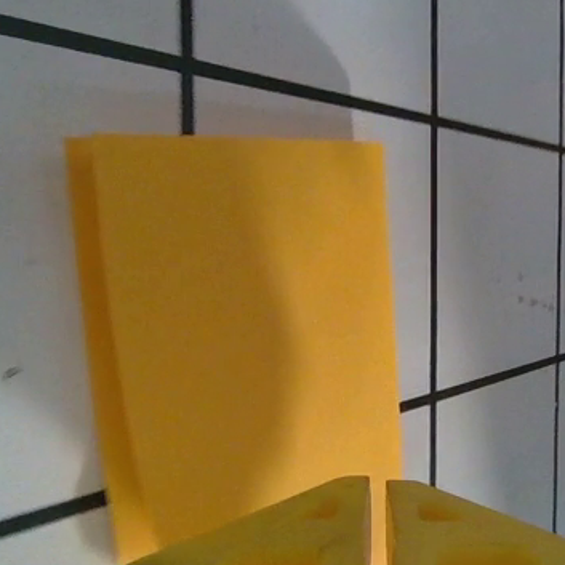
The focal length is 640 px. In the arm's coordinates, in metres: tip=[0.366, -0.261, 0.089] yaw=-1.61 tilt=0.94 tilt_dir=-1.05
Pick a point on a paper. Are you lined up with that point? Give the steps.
Paper: pixel (234, 341)
Where the gripper would land if lowered straight down: (121, 425)
Gap right in the picture ≈ 0.030 m
Gap up in the picture ≈ 0.017 m
Picture right, in the arm's axes = (cos(yaw), sin(yaw)) = (cos(-1.61), sin(-1.61)) = (-0.039, -0.999)
Picture up, in the arm's axes = (-sin(yaw), cos(yaw)) = (0.999, -0.039)
Move = gap right × picture right + gap up × picture up = 0.030 × (-0.039, -0.999) + 0.017 × (0.999, -0.039) = (0.016, -0.031) m
Target = tip + move = (0.366, -0.261) + (0.016, -0.031) = (0.382, -0.292) m
Distance to move = √(0.016² + (-0.031)²) = 0.035 m
Lined up (within 0.02 m)? 0.035 ≥ 0.02, so no
